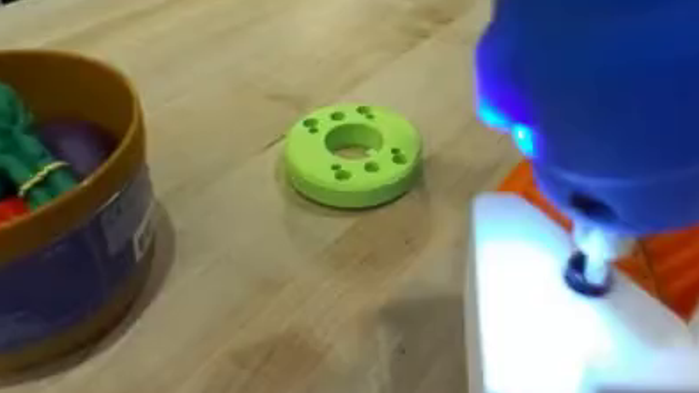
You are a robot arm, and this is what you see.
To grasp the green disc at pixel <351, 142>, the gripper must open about 8.4 cm.
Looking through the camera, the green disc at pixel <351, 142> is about 43.3 cm away.
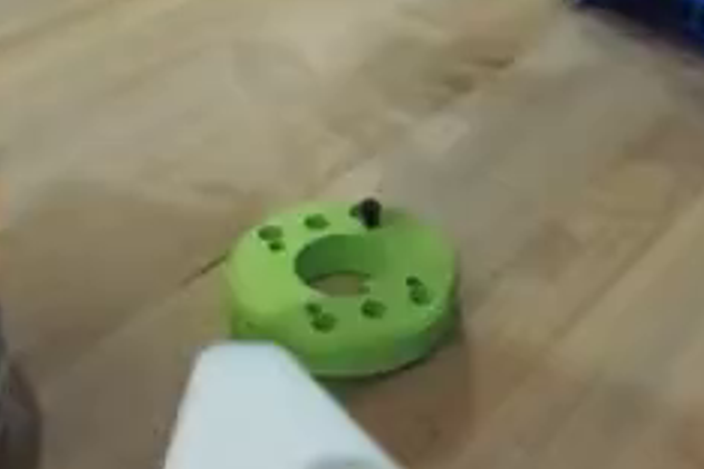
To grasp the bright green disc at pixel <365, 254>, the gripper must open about 8.3 cm.
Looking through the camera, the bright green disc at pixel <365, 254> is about 43.3 cm away.
